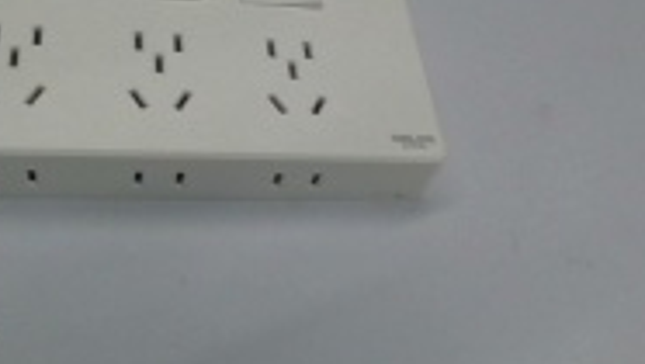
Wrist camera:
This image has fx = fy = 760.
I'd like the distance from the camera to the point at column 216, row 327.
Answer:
0.221 metres
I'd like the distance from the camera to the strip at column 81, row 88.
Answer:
0.224 metres
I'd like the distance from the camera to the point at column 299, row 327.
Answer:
0.227 metres
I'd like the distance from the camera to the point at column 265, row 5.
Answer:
0.259 metres
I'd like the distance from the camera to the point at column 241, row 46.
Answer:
0.247 metres
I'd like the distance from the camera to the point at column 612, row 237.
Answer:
0.275 metres
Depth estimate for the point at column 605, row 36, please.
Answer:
0.333 metres
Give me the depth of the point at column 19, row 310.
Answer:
0.209 metres
